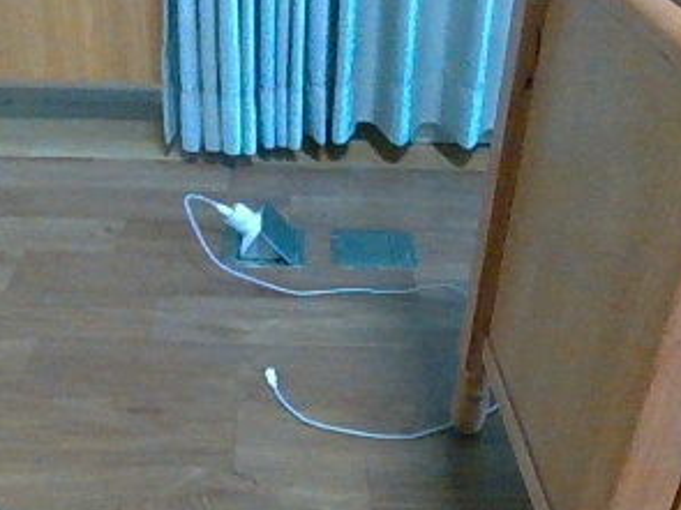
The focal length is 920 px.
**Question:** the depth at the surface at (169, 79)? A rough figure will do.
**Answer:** 1.5 metres

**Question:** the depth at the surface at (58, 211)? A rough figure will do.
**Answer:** 1.4 metres

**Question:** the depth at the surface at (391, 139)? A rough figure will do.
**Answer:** 1.6 metres

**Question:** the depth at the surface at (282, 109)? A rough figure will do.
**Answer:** 1.6 metres

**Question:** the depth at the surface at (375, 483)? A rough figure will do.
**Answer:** 0.9 metres

